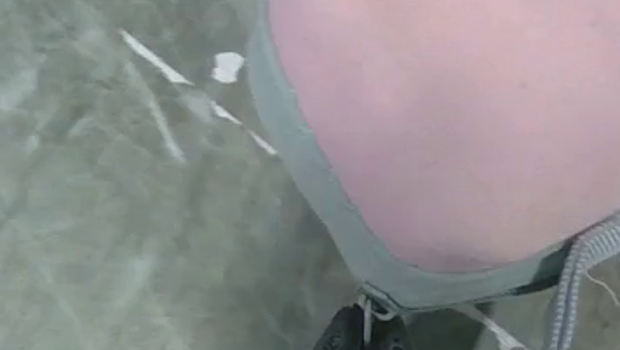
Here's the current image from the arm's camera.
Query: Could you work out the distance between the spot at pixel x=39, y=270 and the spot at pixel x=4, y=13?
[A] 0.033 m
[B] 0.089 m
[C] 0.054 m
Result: C
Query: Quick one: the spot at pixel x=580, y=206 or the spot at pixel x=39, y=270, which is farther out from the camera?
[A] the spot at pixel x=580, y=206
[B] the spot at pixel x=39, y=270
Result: B
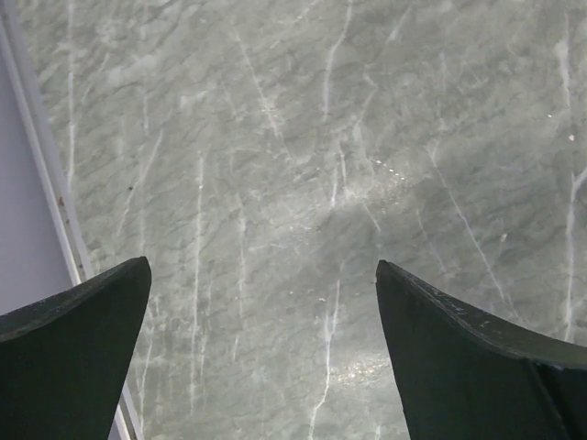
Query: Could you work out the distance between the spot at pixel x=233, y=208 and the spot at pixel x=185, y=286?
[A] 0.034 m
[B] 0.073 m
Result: B
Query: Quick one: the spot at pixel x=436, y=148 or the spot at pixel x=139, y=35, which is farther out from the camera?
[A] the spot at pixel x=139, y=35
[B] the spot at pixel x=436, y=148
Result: A
